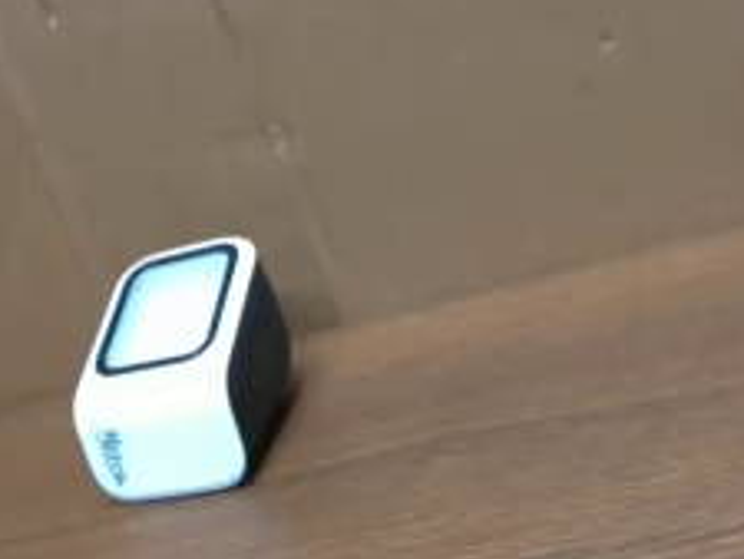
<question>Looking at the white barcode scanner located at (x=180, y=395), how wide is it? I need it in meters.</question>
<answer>I'd say 0.116 meters.</answer>
